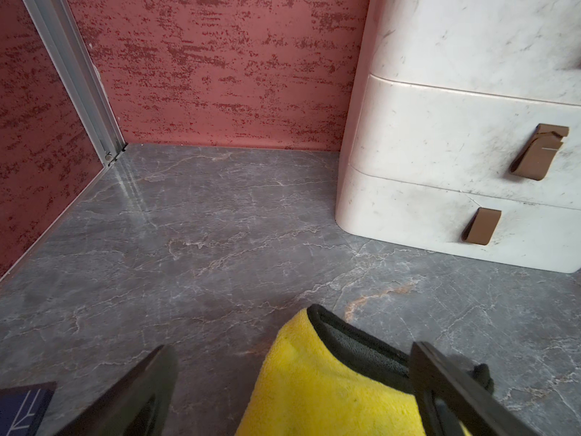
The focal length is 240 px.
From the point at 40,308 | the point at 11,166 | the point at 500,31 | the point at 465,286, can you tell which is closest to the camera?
the point at 500,31

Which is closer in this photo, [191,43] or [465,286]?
[465,286]

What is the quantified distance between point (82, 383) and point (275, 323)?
13.8cm

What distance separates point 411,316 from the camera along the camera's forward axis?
0.22 metres

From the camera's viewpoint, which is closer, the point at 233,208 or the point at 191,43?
the point at 233,208

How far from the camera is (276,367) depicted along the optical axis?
0.16 m

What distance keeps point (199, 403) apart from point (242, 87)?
15.06 inches

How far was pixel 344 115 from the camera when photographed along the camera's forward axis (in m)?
0.41

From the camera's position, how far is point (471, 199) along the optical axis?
22.4cm

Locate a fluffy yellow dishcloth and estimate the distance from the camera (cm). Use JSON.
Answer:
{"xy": [324, 388], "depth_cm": 15.3}

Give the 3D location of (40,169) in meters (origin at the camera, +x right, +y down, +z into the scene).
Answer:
(-0.325, -0.060, 0.320)

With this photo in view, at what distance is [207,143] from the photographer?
1.448 ft

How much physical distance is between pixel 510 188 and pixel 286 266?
0.693ft

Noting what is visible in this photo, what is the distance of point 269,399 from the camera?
14.5 centimetres

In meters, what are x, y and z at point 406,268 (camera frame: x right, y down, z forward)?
(0.121, 0.049, 0.254)

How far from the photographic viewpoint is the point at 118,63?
36.4cm

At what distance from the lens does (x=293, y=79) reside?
0.38 m

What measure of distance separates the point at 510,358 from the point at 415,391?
174mm
